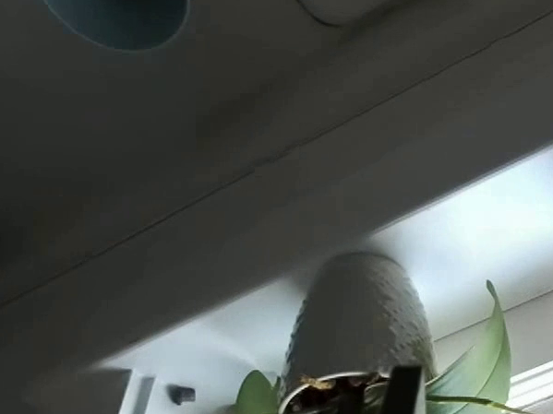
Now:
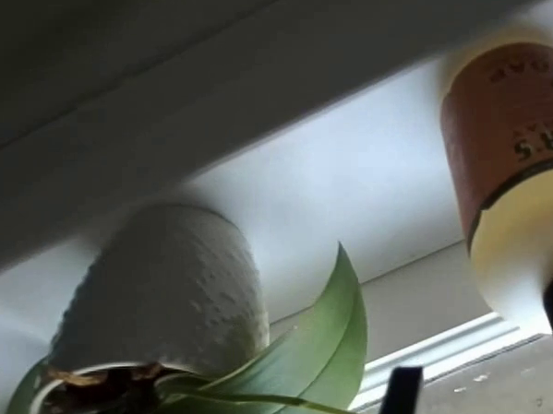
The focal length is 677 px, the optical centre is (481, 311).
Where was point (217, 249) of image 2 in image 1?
[397, 287]
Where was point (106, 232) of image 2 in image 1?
[310, 275]
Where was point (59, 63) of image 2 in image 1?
[239, 136]
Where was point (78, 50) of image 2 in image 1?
[255, 125]
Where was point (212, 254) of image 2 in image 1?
[395, 292]
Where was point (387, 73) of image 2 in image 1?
[534, 152]
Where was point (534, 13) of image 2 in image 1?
out of view
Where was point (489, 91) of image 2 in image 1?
out of view
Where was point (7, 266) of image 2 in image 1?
[231, 301]
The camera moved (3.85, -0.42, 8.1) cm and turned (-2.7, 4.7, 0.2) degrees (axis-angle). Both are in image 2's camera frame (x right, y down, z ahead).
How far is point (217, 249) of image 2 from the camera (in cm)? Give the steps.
Same point in image 1: (397, 287)
Lens distortion: small
Corrected for the turn = (397, 287) rotated by (2.7, -4.7, -0.2) degrees = (339, 255)
Shift in x = 339 − 217 = 122 px
Pixels from centre = 339 − 481 = -142 px
Depth = (focal length × move right − pixels from centre × move ahead) / shift = (677 × 3.85 − (-142) × 8.1) / 122 = (2606.45 − (-1150.2)) / 122 = 3756.65 / 122 = 30.8 cm
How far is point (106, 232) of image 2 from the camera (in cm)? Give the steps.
Same point in image 1: (310, 275)
Lens distortion: small
Corrected for the turn = (310, 275) rotated by (2.7, -4.7, -0.2) degrees = (249, 242)
Shift in x = 249 − 106 = 143 px
Pixels from centre = 249 − 481 = -232 px
Depth = (focal length × move right − pixels from centre × move ahead) / shift = (677 × 3.85 − (-232) × 8.1) / 143 = (2606.45 − (-1879.2)) / 143 = 4485.65 / 143 = 31.4 cm
